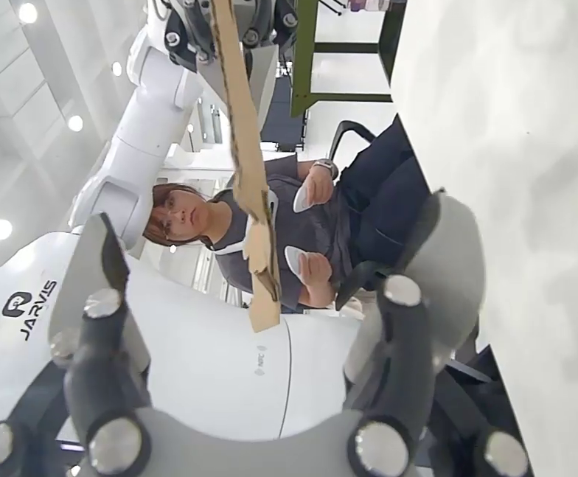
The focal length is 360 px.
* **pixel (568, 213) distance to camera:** 26 cm
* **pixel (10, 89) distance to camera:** 362 cm
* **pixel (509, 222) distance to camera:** 34 cm
